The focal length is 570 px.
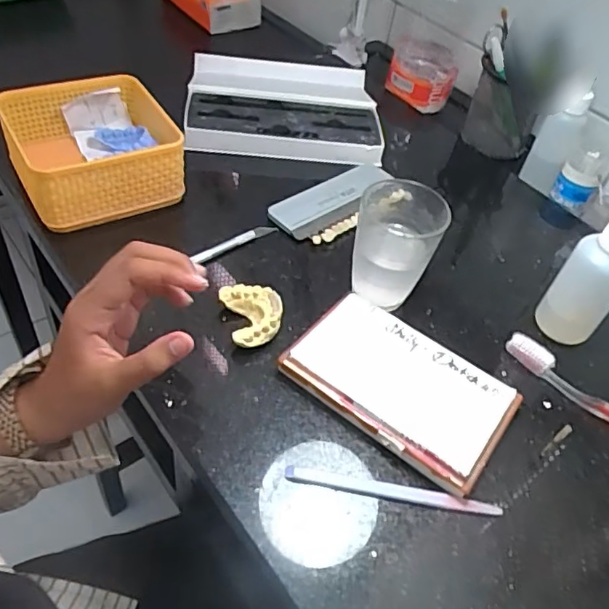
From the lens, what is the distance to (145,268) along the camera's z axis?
0.32 m

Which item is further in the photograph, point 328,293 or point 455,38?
point 455,38

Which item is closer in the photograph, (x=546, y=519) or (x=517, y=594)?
(x=517, y=594)

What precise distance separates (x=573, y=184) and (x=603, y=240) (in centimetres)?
22.0

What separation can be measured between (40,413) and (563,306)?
39.4 centimetres

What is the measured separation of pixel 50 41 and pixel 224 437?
0.90 meters

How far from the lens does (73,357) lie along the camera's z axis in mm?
327

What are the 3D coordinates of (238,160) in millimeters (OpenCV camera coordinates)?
(-70, -153, 604)

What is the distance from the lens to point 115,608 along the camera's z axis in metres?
0.48

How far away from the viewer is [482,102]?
0.71m

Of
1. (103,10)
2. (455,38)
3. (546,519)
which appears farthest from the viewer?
(103,10)

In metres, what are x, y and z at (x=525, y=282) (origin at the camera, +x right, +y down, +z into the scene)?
(0.265, -0.027, 0.678)

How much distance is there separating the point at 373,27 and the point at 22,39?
0.59m

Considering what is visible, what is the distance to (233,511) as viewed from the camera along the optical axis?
34.6 cm

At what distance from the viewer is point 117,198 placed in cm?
48.9

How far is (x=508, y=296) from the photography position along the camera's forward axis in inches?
27.21

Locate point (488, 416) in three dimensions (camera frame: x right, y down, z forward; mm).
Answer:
(128, 78, 394)

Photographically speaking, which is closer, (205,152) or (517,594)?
(517,594)

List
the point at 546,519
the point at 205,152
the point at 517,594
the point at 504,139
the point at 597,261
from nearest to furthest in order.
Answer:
the point at 517,594
the point at 546,519
the point at 597,261
the point at 205,152
the point at 504,139

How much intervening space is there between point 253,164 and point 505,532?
0.43 meters

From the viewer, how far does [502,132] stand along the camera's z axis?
683 mm

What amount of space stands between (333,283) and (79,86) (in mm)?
297

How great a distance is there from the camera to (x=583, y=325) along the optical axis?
1.508 ft
